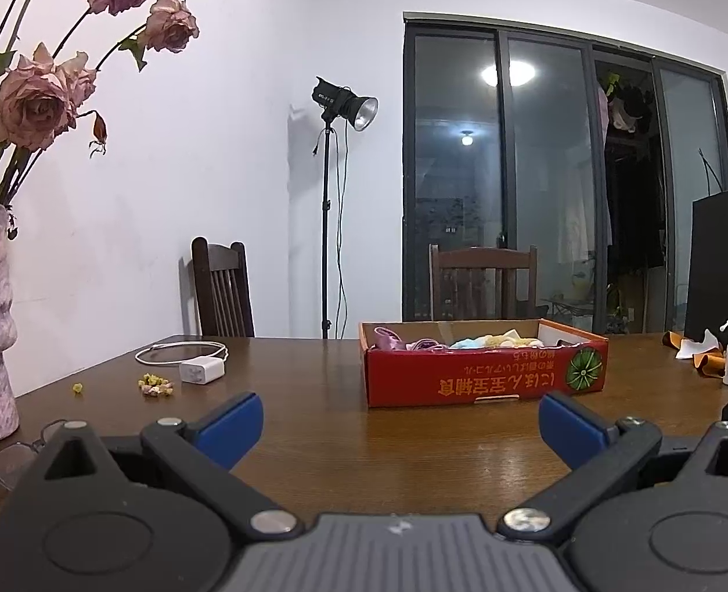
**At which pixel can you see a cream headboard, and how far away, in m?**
This image doesn't seem to have a cream headboard in it.

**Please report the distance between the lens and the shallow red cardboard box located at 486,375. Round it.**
0.5 m

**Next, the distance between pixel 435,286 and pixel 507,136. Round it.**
1.2 m

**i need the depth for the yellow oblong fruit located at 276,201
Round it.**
I don't see any yellow oblong fruit in this image.

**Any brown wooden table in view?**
Yep

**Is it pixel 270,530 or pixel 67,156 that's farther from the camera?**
Pixel 67,156

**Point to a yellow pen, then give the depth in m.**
I'd need a view that shows the yellow pen, and this one doesn't.

